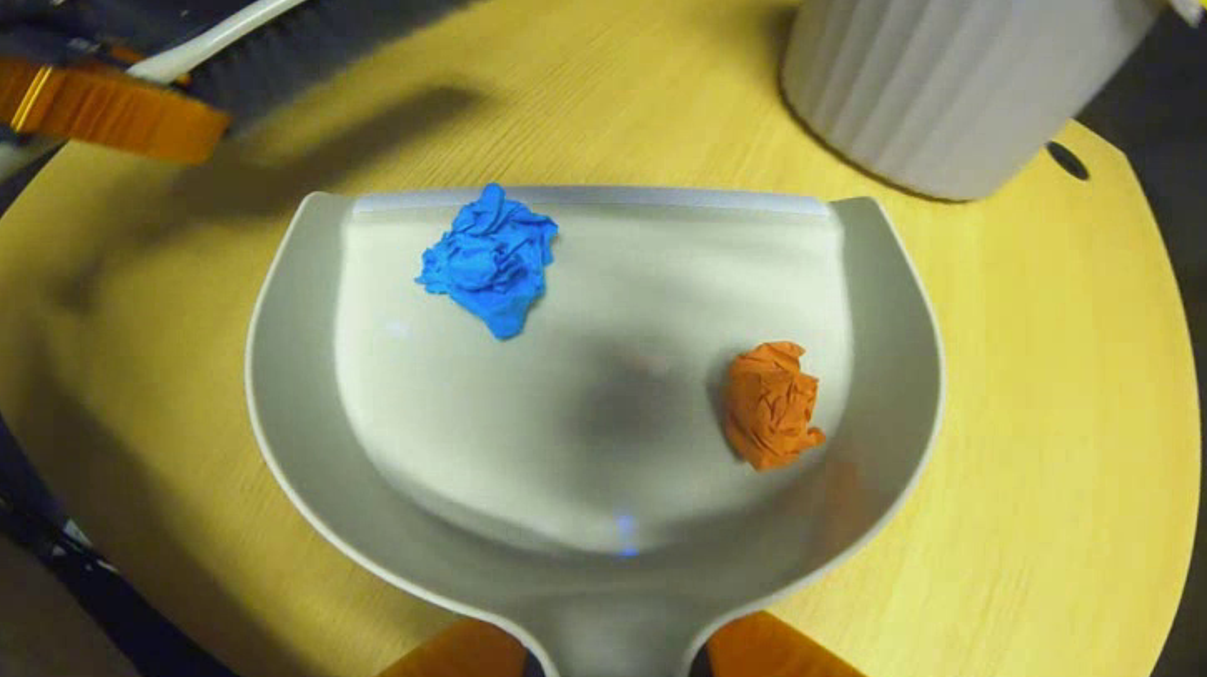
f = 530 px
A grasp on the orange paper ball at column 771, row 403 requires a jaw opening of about 0.029 meters.
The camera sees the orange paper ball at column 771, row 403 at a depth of 0.151 meters.
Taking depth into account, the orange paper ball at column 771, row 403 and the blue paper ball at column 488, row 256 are 0.100 meters apart.
